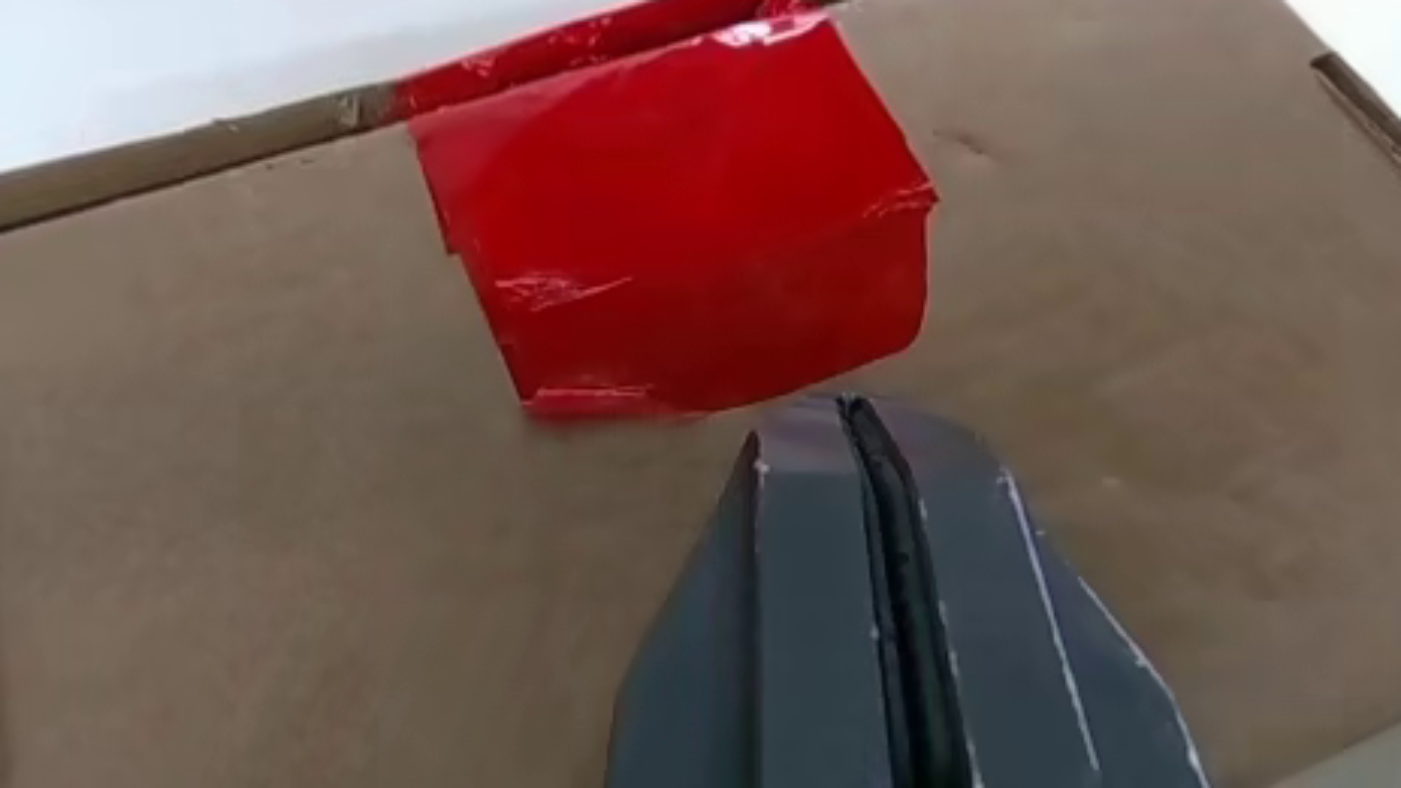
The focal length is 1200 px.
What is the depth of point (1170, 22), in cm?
13.3
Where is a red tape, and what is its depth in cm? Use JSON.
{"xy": [671, 224], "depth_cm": 11.2}
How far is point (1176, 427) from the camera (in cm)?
10.7
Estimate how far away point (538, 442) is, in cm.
10.5
